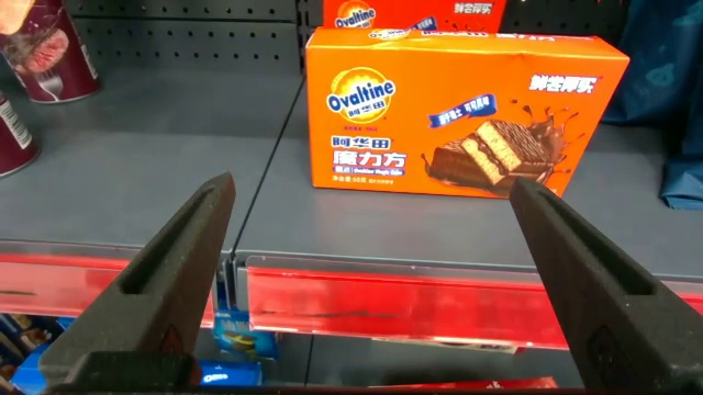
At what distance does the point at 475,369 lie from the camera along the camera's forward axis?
59.7cm

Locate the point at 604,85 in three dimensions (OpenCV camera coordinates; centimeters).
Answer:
(15.5, -6.8, 21.8)

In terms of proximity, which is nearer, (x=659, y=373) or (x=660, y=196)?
(x=659, y=373)

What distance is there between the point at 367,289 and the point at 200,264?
5.61 inches

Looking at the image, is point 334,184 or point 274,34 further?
point 274,34

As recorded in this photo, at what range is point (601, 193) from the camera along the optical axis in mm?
280

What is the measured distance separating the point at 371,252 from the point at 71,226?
0.650ft

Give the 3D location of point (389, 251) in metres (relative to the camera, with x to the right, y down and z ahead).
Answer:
(0.025, 0.035, 0.228)

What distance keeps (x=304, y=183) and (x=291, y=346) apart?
1.438 feet

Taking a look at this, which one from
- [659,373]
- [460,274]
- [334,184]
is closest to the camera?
[659,373]

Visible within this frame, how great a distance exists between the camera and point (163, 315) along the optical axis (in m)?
0.07

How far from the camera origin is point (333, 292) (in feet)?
0.73

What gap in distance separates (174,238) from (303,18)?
40.4cm

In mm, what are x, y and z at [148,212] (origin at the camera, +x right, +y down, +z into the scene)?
(-140, 11, 251)

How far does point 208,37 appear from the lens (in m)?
0.44

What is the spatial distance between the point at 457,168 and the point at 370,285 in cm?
10.7

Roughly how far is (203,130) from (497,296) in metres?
0.28

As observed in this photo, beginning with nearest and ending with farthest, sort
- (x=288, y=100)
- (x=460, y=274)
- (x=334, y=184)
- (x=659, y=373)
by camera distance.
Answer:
1. (x=659, y=373)
2. (x=460, y=274)
3. (x=334, y=184)
4. (x=288, y=100)

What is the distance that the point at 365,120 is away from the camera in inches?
9.66

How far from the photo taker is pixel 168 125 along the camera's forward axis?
0.34m

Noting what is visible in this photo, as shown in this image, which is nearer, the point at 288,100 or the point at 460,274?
the point at 460,274

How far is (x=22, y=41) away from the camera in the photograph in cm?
33.9

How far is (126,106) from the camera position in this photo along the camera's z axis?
14.53 inches
